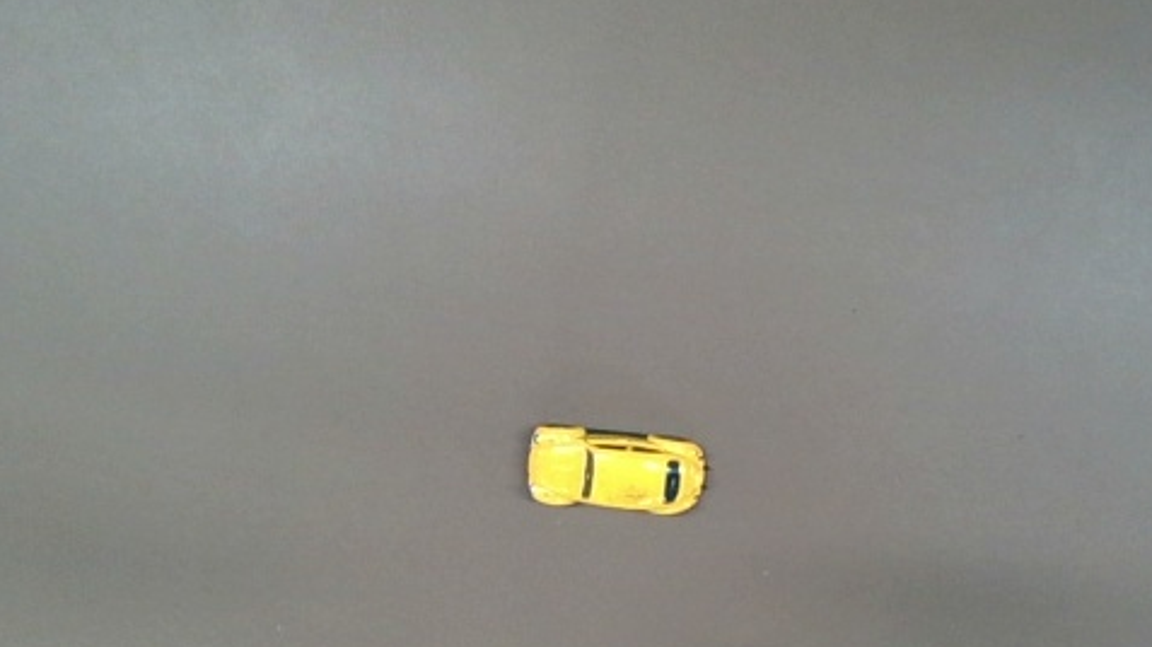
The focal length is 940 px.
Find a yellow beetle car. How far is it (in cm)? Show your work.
Position in the image: (580, 467)
Edges: (531, 462), (706, 478)
Apparent span = sqrt((706 - 531)**2 + (478 - 462)**2) = 176 px
Real span ~ 10.5 cm
Depth = focal length * real span / apparent span = 940 * 10.5 / 176 = 56.1 cm
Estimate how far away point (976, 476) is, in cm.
57.8
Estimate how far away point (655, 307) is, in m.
0.565
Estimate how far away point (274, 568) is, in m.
0.599
